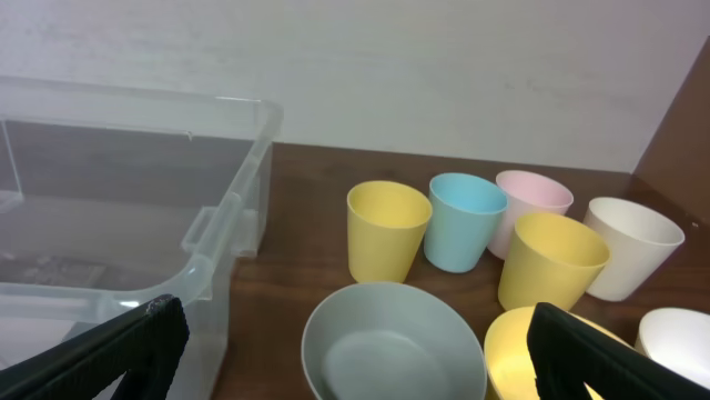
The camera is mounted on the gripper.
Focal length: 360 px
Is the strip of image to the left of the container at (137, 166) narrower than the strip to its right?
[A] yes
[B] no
A

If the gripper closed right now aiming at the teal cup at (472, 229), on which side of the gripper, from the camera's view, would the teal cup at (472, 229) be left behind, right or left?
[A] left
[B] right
B

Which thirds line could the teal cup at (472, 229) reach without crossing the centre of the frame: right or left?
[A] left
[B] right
B

